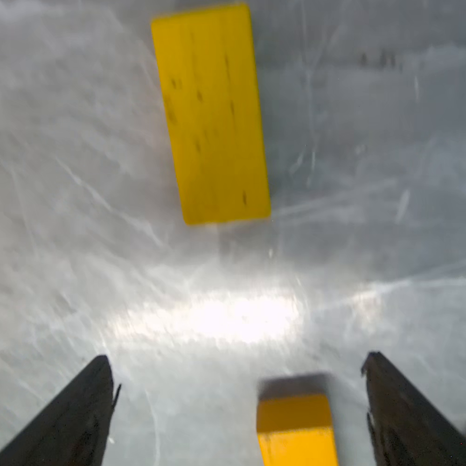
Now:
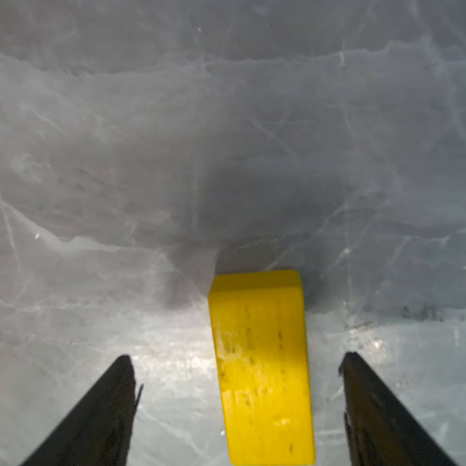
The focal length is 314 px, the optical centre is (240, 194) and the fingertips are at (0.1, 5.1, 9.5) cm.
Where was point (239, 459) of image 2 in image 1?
[192, 215]
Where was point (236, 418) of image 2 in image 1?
[187, 166]
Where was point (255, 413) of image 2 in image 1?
[206, 159]
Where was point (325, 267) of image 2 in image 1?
[279, 13]
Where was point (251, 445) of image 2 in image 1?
[203, 198]
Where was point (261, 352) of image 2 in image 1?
[209, 85]
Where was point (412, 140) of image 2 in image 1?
out of view
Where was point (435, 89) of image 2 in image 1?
out of view
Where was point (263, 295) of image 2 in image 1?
[208, 15]
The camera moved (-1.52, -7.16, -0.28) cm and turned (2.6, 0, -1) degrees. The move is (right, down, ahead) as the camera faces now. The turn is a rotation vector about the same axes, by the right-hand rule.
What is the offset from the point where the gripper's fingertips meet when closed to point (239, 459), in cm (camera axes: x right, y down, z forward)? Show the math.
Match in image 1: (192, 215)
Lens distortion: small
With the camera's turn undone = (192, 215) rotated by (-2.6, 0, 1) degrees = (191, 229)
Disparity in y = 229 - 459 = -230 px
Pixels from centre = 229 - 194 = 35 px
Depth = (focal length · move down - pixels from centre · move ahead) / disparity = (314 · (-7.16) - 35 · (-0.28)) / (-230) = (-2248.24 - (-9.8)) / (-230) = -2238.44 / (-230) = 9.7 cm
Right of the camera ≈ 0.0 cm
Down from the camera ≈ 7.7 cm
From the fingertips = (right, down, depth) - fingertips = (0.0, 7.7, 9.7) - (0.1, 5.1, 9.5) = (-0.1, 2.6, 0.2) cm
Would closing now pinch that exact spot? no
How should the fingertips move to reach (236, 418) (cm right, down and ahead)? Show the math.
Match in image 1: (187, 166)
Lens distortion: small
With the camera's turn undone = (187, 166) rotated by (-2.6, 0, 1) degrees = (188, 179)
Disparity in y = 179 - 418 = -239 px
Pixels from centre = 179 - 194 = -15 px
Depth = (focal length · move down - pixels from centre · move ahead) / disparity = (314 · (-7.16) - (-15) · (-0.28)) / (-239) = (-2248.24 - 4.2) / (-239) = -2252.44 / (-239) = 9.4 cm
Right of the camera ≈ -0.1 cm
Down from the camera ≈ 6.3 cm
From the fingertips = (right, down, depth) - fingertips = (-0.1, 6.3, 9.4) - (0.1, 5.1, 9.5) = (-0.2, 1.2, -0.1) cm
Would closing now pinch that exact spot? maybe
